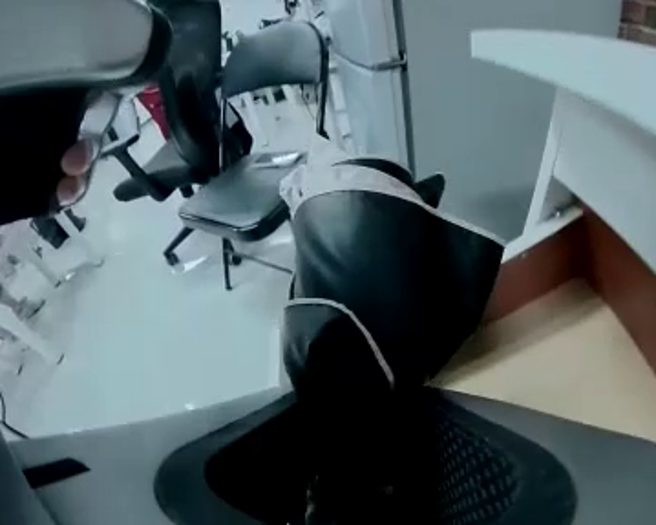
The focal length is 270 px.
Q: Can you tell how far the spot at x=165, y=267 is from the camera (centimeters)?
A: Its depth is about 134.9 cm.
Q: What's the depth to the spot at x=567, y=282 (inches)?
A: The spot at x=567, y=282 sits about 8.7 in away.
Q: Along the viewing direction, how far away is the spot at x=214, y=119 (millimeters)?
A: It's about 944 mm away.
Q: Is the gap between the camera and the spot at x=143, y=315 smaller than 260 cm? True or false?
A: true
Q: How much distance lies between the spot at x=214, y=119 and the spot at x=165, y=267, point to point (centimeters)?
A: roughly 78.8 cm
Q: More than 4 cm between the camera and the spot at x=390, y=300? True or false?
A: true
